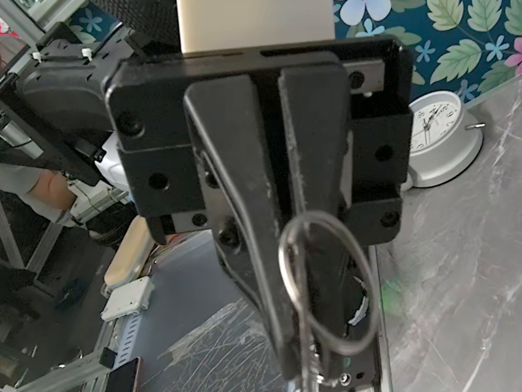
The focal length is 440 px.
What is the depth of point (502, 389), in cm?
38.2
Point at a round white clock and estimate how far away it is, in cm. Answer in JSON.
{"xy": [439, 134], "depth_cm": 53.9}
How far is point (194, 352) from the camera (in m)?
0.642
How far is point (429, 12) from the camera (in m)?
0.605
